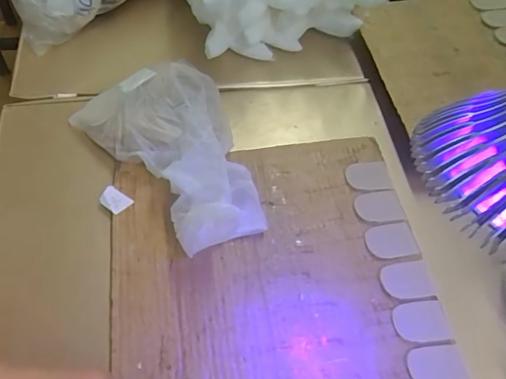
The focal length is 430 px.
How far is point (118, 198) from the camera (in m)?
0.417
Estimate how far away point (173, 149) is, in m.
0.395
